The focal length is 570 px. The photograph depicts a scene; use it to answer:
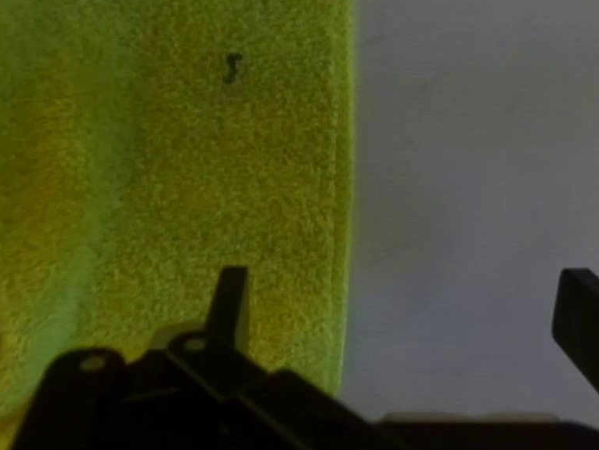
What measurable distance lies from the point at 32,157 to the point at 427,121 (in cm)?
12.1

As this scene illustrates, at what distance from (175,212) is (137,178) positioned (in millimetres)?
16

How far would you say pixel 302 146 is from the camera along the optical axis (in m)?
0.172

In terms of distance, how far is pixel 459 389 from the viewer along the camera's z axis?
0.677 ft

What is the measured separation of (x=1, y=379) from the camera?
0.219 m

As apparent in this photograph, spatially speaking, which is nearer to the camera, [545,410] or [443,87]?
[443,87]

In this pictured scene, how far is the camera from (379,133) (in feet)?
0.557

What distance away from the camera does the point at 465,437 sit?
0.093m

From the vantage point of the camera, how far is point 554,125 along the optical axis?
0.163 m

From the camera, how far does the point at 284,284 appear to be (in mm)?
191

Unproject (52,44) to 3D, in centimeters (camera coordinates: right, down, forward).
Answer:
(-7.1, -5.2, 16.4)

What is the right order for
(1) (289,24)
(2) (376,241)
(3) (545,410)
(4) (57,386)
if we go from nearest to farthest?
(4) (57,386) → (1) (289,24) → (2) (376,241) → (3) (545,410)

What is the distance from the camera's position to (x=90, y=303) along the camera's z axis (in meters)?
0.204

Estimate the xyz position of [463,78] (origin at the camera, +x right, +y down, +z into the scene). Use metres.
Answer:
(0.046, -0.041, 0.160)

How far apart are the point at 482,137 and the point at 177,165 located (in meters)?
0.093

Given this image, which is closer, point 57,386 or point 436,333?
point 57,386

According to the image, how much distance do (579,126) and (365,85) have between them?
0.062m

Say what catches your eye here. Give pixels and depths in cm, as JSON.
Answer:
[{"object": "bright yellow fuzzy cloth towel", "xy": [168, 125], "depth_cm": 17.5}]
